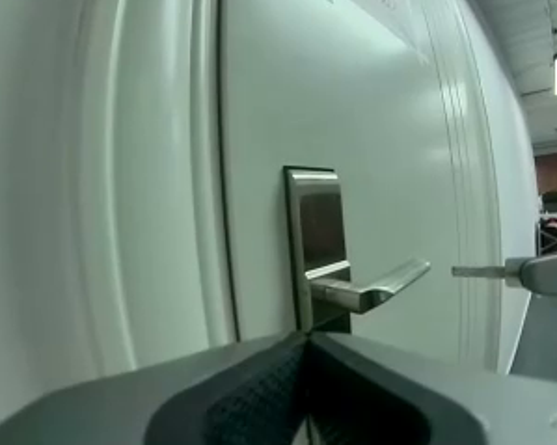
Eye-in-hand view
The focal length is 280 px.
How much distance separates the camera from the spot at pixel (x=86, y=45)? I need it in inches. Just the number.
5.2
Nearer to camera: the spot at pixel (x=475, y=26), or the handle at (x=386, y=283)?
handle at (x=386, y=283)
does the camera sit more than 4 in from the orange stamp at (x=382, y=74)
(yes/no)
no orange stamp in this image
